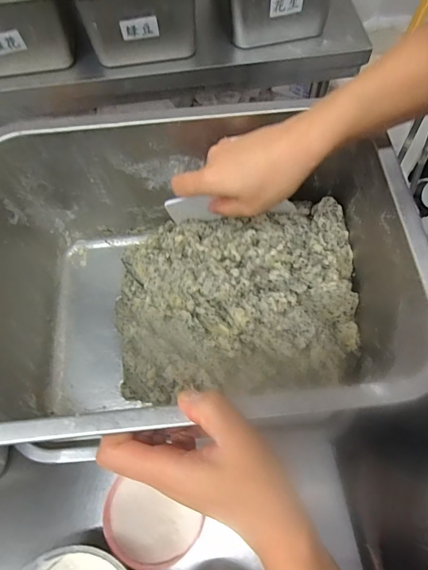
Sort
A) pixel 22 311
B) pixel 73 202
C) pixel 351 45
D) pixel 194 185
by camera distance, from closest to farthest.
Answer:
pixel 194 185
pixel 22 311
pixel 73 202
pixel 351 45

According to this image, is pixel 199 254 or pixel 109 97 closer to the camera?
pixel 199 254

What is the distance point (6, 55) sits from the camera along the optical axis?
808 mm

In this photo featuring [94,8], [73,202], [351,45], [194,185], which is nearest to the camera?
[194,185]

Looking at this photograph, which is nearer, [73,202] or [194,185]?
[194,185]

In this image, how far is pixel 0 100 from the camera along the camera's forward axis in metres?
0.87

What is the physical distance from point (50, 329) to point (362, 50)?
869 millimetres

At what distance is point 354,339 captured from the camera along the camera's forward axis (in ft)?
1.16

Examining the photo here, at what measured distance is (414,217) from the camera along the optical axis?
28.1 cm

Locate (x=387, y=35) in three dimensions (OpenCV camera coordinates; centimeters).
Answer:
(53.8, -76.8, 121.5)

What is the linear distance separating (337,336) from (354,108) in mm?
194

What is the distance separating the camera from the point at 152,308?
0.38m

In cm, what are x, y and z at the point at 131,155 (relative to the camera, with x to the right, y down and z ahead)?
(-7.6, -11.9, 36.6)

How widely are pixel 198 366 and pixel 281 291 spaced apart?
0.335ft

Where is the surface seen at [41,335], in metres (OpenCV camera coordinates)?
(-0.174, 0.053, 0.389)

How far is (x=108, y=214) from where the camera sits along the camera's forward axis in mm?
430

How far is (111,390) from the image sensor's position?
38.7 cm

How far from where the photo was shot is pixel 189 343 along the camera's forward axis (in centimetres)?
35.8

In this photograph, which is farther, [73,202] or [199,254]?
[73,202]

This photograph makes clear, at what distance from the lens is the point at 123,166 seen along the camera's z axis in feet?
1.23

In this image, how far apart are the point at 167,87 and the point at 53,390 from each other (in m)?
0.74

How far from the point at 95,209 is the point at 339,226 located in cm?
25.6

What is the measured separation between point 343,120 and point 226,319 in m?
0.19
